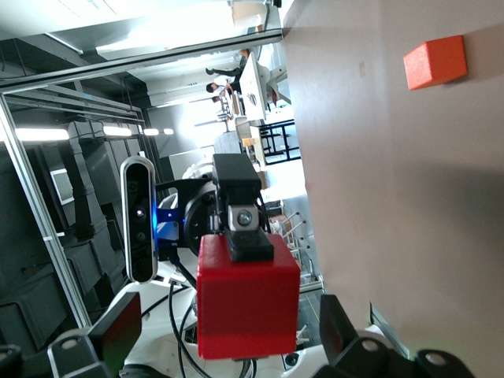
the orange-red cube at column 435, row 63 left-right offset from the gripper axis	Right by 24 cm.
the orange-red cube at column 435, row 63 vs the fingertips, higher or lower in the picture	Higher.
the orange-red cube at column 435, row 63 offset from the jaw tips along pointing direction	23 cm.
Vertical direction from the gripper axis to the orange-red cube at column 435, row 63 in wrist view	Up.
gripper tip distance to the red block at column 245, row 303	3 cm.
